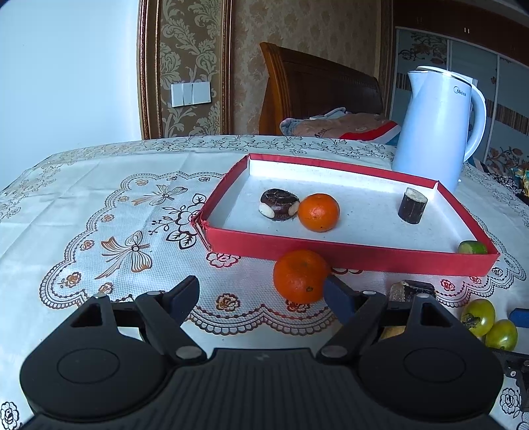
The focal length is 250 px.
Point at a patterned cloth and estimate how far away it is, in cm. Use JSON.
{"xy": [98, 218], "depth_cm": 26.2}
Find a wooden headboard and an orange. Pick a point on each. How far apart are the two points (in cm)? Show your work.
Wooden headboard: at (305, 85), depth: about 123.4 cm
Orange: at (300, 272), depth: about 17.1 cm
Difference across the image: about 82.1 cm
Depth difference = 123.4 - 17.1 = 106.3 cm
Total distance = sqrt(difference across the image^2 + depth difference^2) = sqrt(82.1^2 + 106.3^2) = 134.3 cm
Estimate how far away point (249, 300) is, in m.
0.182
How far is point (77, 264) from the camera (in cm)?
19.4
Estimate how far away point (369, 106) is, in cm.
198.7
